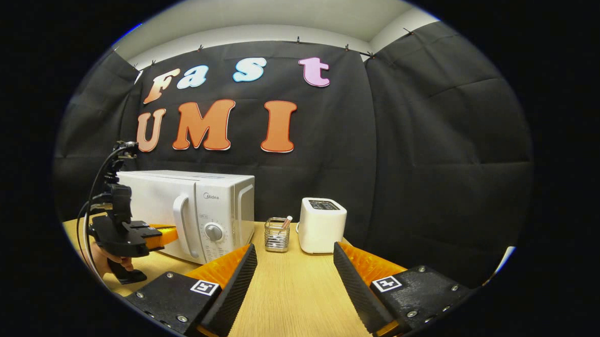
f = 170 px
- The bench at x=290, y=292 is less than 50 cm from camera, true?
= Yes.
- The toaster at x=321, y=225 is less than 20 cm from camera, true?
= No.
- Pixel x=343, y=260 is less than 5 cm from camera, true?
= No.
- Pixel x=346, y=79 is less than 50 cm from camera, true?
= No.
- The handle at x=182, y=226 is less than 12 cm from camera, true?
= No.
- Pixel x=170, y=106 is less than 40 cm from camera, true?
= No.
